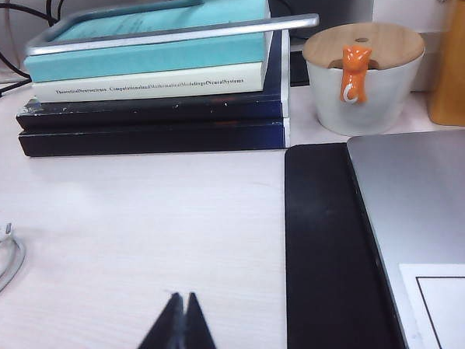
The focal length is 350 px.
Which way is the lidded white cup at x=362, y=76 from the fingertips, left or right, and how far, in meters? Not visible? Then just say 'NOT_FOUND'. right 0.122
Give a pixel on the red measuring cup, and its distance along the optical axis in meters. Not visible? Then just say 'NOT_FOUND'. NOT_FOUND
